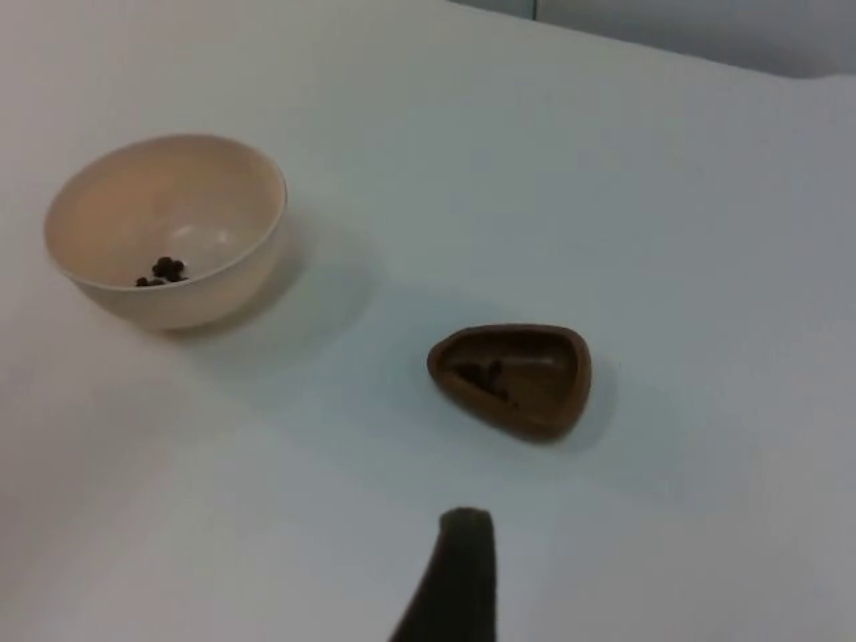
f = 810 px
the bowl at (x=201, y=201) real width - 14.0 centimetres
